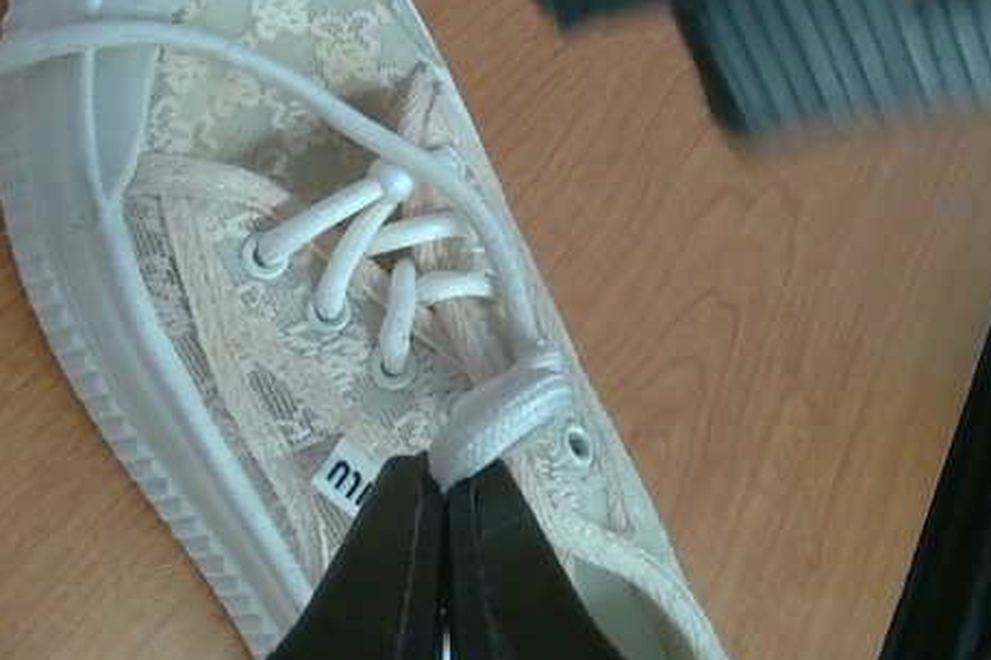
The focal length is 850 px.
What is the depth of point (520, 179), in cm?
25.8
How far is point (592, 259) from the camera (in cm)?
26.8
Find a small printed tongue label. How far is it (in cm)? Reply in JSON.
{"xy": [346, 480], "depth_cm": 14.7}
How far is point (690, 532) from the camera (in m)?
0.267
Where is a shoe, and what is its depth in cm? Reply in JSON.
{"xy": [287, 292], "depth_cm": 15.8}
